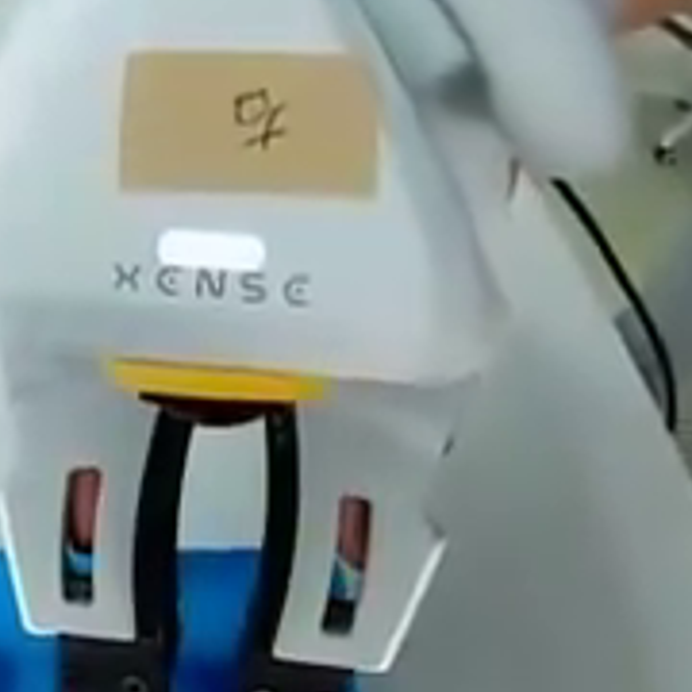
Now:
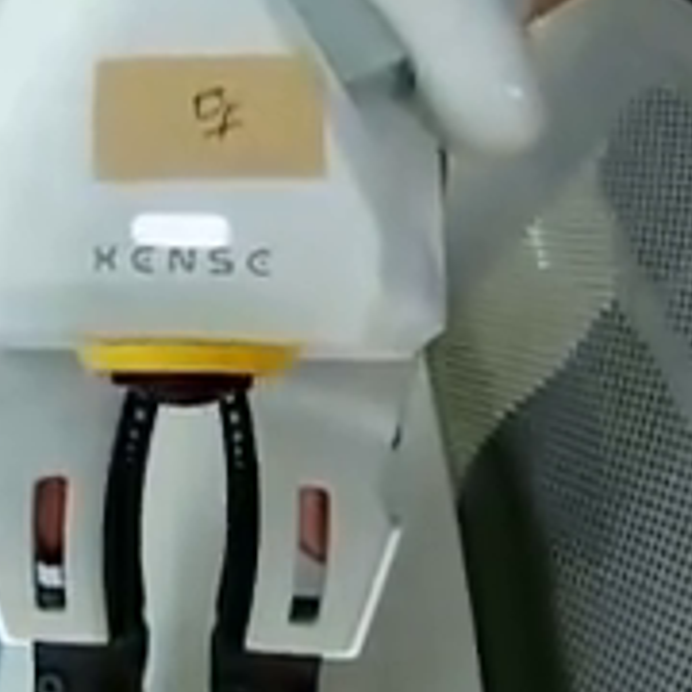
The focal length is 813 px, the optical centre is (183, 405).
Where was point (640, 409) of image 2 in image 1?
out of view
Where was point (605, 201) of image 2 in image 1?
out of view
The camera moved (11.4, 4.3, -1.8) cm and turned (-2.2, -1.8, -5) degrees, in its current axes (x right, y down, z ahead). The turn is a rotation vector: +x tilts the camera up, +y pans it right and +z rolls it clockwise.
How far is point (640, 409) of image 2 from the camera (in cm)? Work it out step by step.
In image 1: out of view, so can't triangulate
Estimated depth ≈ 25.0 cm
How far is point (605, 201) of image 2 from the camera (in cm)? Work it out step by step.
In image 1: out of view, so can't triangulate
Estimated depth ≈ 28.1 cm
